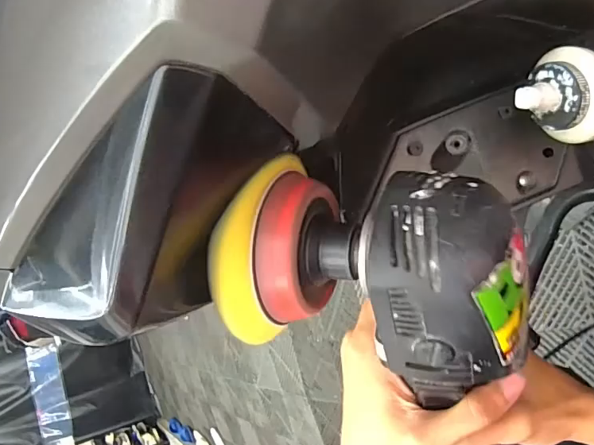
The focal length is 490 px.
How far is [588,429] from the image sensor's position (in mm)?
250

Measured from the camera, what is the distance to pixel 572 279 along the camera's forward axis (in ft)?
2.278

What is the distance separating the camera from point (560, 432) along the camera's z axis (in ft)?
0.829

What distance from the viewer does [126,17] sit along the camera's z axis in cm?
13.5

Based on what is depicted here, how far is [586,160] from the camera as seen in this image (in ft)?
1.217

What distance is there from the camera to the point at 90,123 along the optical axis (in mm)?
153

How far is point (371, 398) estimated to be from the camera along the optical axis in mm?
255
